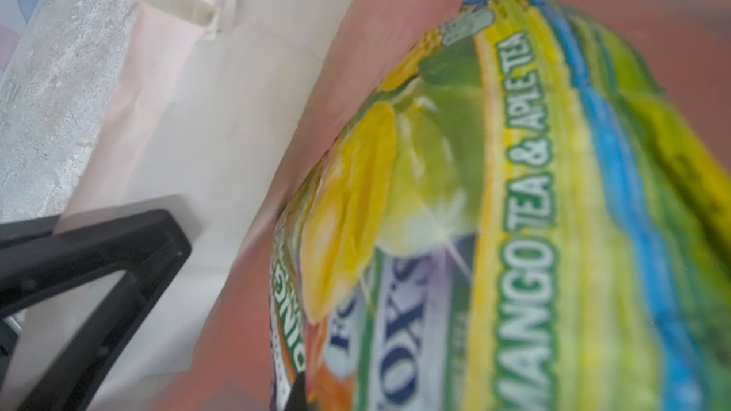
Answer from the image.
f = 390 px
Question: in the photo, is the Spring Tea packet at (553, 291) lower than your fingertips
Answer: no

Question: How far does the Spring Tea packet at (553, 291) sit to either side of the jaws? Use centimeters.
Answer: 3.3 to the right

